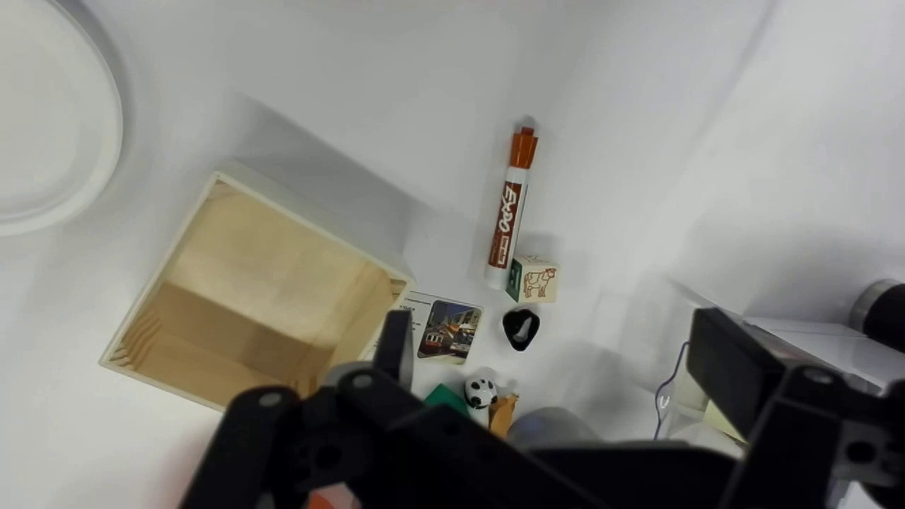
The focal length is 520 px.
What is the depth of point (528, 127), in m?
0.373
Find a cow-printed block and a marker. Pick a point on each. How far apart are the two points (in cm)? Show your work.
Cow-printed block: at (536, 281), depth ≈ 38.6 cm
Marker: at (508, 212), depth ≈ 37.7 cm
Gap in the image plane ≈ 5.5 cm
Depth gap = 38.6 - 37.7 = 0.9 cm
Distance = √(gap in the image plane² + depth gap²) = √(5.5² + 0.9²) = 5.6 cm
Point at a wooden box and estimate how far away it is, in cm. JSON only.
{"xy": [240, 268], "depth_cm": 35.7}
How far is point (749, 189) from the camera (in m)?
0.442
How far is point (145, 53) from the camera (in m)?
0.309
